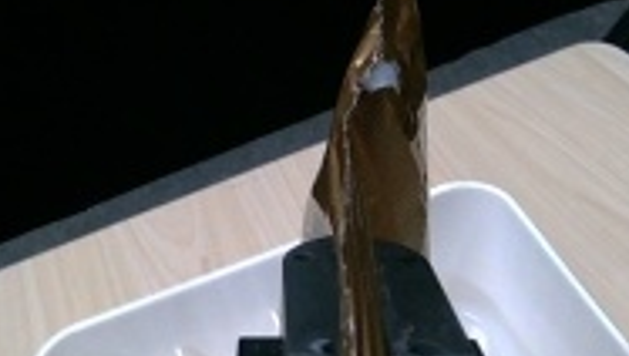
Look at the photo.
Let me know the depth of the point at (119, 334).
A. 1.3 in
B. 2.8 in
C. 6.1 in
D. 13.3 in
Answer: D
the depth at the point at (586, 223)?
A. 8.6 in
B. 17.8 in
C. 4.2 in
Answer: B
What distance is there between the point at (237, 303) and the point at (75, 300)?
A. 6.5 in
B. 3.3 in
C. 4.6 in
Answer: A
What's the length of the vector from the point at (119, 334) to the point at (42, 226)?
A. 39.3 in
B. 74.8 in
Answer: A
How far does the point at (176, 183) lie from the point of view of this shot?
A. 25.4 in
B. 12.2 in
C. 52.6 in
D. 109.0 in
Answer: C
